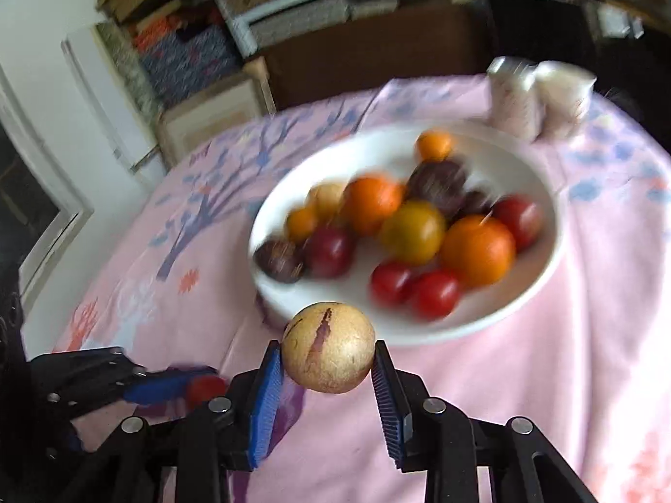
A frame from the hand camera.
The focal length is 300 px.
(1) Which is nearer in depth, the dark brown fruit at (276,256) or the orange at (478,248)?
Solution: The orange.
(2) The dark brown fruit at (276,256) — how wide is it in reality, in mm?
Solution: ~38 millimetres.
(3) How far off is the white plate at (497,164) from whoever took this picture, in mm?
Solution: ~234 millimetres.
